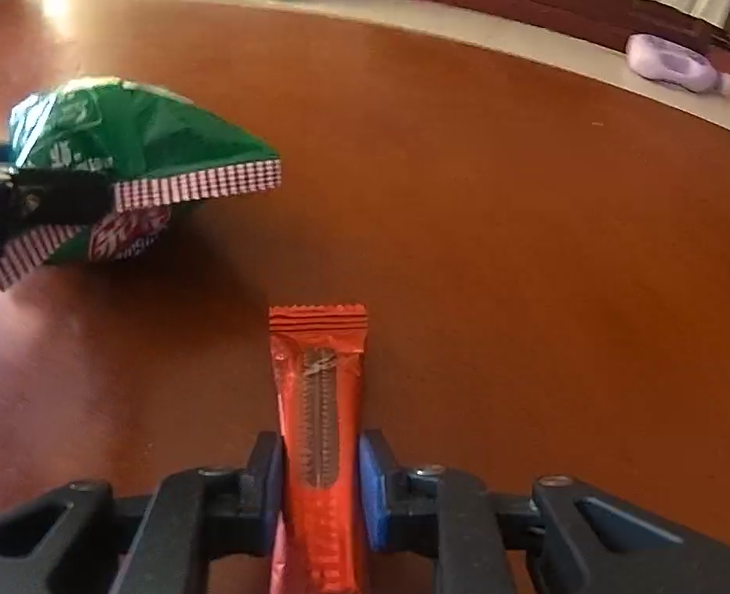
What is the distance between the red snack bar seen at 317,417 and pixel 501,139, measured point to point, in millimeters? 225 millimeters.
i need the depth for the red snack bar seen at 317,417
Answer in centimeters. 13.2 centimeters.
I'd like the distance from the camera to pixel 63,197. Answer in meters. 0.161 meters.
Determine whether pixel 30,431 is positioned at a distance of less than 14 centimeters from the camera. No.
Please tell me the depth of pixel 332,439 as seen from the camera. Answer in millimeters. 128 millimeters.
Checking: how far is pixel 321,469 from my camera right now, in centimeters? 12.3 centimeters.
